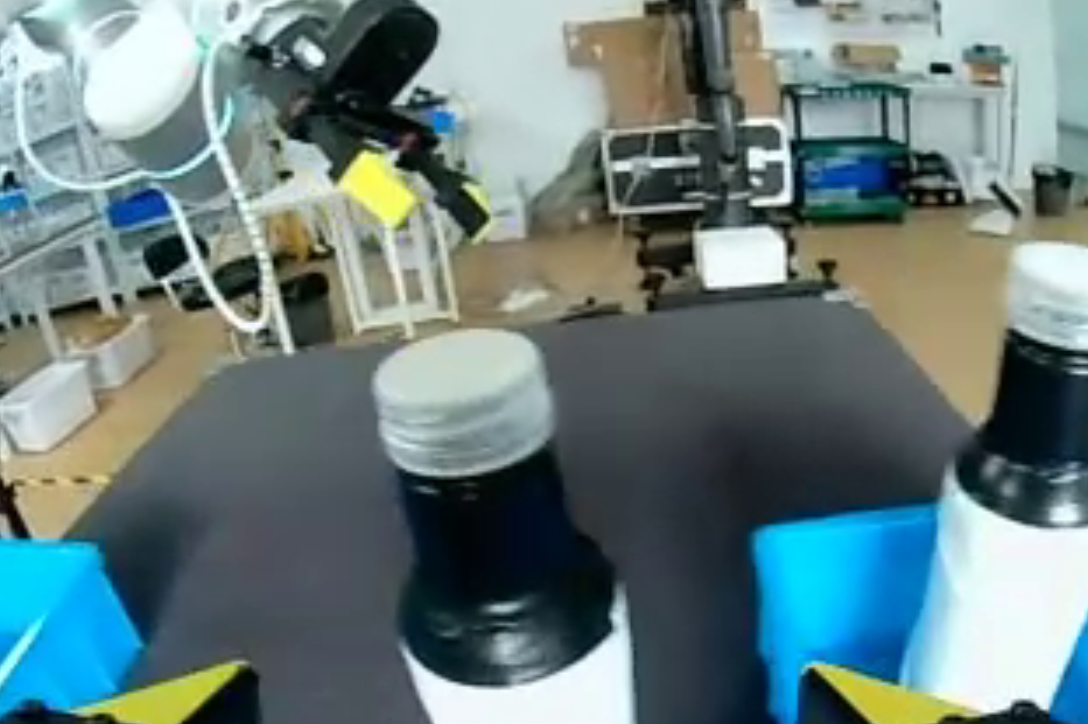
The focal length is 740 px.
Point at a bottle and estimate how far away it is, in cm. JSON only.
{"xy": [512, 606], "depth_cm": 17.9}
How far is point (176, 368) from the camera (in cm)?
292.9
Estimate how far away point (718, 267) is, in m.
2.48
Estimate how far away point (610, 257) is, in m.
3.53
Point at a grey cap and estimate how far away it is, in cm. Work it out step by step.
Position in the image: (467, 407)
Edge pixels: (380, 420), (549, 387)
Apparent span = √((549 - 380)² + (420 - 387)²) = 172 px
True span ≈ 3.9 cm
Depth = focal length · true span / apparent span = 740 · 3.9 / 172 = 16.8 cm
